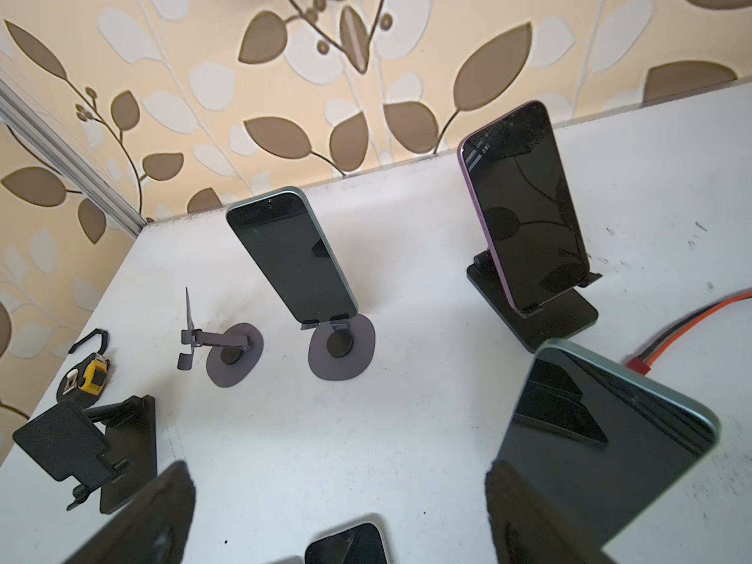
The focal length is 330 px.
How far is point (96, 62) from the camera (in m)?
0.516
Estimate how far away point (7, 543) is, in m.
0.408
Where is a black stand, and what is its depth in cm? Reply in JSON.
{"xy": [61, 438], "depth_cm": 34.1}
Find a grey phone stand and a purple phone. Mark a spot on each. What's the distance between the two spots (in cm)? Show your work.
Grey phone stand: at (236, 345), depth ≈ 42.6 cm
Purple phone: at (511, 164), depth ≈ 25.6 cm
Offset in the image plane ≈ 30.7 cm
Depth offset = 42.6 − 25.6 = 17.0 cm
Distance = √(offset in the image plane² + depth offset²) = √(30.7² + 17.0²) = 35.1 cm
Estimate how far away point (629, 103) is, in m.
0.460
